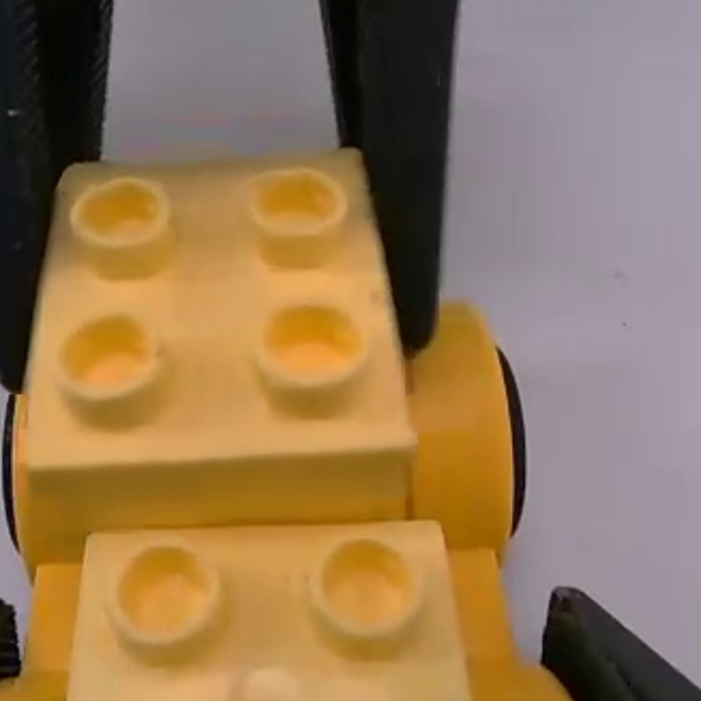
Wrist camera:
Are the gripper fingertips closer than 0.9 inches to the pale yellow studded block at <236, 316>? no
